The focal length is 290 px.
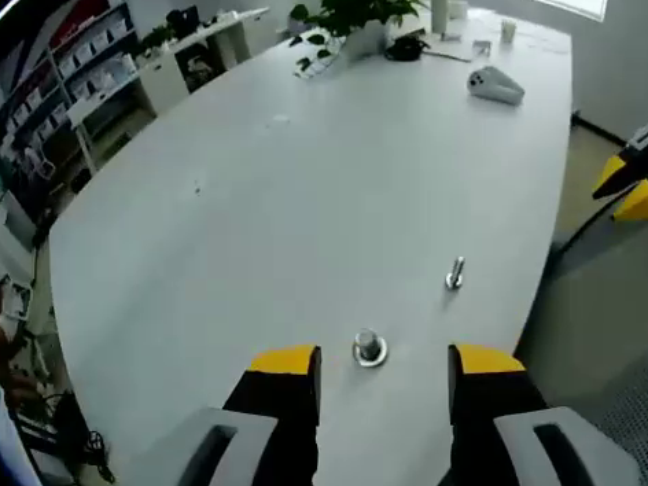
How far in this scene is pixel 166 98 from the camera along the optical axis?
2391mm

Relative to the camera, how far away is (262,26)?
2.693 metres

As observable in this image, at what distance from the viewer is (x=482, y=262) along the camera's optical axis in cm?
33.6

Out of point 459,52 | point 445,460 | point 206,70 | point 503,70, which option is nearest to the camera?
point 445,460

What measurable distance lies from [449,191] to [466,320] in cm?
20.8

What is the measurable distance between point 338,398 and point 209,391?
0.166 meters

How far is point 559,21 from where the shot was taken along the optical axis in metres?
1.116

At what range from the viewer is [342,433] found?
264mm

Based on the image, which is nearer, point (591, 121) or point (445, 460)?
point (445, 460)

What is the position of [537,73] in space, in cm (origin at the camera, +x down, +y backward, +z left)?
(-52.7, -60.7, -64.2)

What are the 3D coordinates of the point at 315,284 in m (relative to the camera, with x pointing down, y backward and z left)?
(0.054, -0.377, 0.012)

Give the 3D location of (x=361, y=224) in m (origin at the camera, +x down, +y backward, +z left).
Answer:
(-0.026, -0.415, -0.054)

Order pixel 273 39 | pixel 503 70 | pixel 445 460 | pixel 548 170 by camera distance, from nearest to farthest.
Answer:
pixel 445 460 < pixel 548 170 < pixel 503 70 < pixel 273 39

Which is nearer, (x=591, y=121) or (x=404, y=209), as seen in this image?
(x=404, y=209)

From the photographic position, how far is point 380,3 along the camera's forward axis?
0.637 m

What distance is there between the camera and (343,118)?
1.935ft

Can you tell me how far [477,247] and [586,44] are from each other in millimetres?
2337

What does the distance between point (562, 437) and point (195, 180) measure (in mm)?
657

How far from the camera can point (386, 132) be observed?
0.531 meters

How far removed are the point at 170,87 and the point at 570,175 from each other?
352.7cm

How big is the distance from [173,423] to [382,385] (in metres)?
0.283

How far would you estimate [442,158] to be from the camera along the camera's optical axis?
460 millimetres

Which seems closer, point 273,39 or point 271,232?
point 271,232
